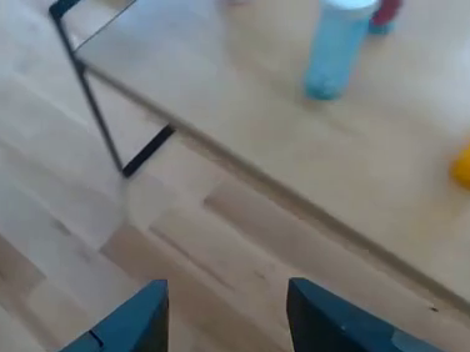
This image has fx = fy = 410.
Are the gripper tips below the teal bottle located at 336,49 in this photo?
Yes
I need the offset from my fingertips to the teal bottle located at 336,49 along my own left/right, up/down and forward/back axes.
Right 6 cm, up 7 cm, forward 13 cm
